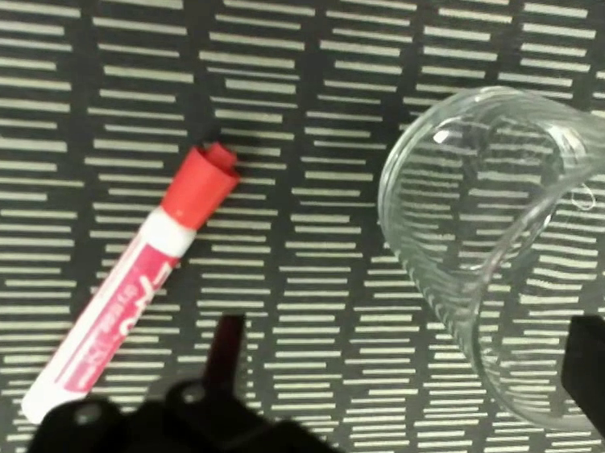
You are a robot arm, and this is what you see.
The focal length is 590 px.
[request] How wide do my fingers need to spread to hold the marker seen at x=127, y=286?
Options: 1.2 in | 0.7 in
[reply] 0.7 in
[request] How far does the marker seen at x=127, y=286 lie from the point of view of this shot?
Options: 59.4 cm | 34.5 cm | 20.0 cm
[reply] 20.0 cm
